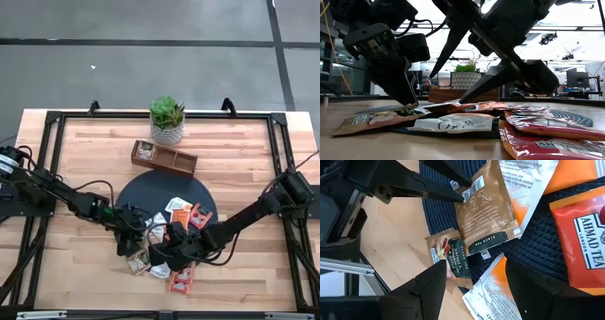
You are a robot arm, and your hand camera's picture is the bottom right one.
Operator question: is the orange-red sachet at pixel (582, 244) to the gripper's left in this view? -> No
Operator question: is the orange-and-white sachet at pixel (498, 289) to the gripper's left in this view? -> No
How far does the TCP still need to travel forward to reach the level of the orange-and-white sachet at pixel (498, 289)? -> Still 0.016 metres.
